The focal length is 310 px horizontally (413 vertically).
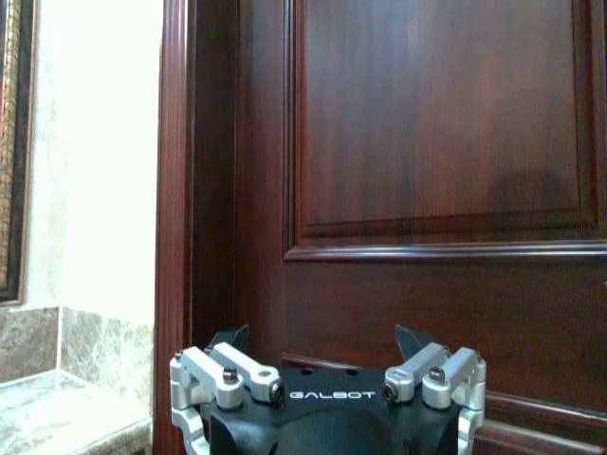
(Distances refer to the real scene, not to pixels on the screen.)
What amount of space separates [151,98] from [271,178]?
0.289 metres

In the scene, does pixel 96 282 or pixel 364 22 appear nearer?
pixel 364 22

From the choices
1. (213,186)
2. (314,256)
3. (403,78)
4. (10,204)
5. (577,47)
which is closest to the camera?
(577,47)

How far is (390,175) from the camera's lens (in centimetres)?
46.1

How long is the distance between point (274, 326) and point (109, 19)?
0.680 m

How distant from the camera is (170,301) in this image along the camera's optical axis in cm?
52.4

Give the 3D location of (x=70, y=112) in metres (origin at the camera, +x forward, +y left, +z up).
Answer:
(0.780, 0.605, 0.228)

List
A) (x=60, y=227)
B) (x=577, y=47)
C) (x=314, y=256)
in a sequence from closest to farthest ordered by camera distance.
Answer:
1. (x=577, y=47)
2. (x=314, y=256)
3. (x=60, y=227)

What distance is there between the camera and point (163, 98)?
21.63 inches

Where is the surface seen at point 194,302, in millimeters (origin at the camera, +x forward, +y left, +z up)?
(528, 194, -91)

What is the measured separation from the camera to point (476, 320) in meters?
0.396

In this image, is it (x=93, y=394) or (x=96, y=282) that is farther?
(x=96, y=282)

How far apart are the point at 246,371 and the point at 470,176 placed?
0.378m

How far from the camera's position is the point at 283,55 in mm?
571

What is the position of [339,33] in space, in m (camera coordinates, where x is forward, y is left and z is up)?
(0.514, -0.051, 0.247)

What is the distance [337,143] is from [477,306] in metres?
0.272

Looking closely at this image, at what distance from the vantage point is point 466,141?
0.412 metres

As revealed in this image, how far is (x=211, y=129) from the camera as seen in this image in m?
0.566

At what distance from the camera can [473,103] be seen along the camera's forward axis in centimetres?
40.9

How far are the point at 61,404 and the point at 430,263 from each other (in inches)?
26.52

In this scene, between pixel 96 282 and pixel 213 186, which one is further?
pixel 96 282

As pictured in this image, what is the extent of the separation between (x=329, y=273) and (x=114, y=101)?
0.580 meters

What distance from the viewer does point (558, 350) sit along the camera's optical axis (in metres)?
0.354
